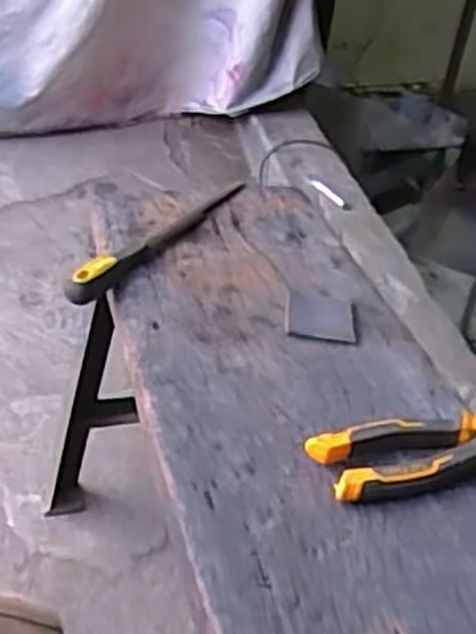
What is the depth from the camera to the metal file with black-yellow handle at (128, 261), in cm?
85.0
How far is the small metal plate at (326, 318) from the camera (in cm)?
75.1
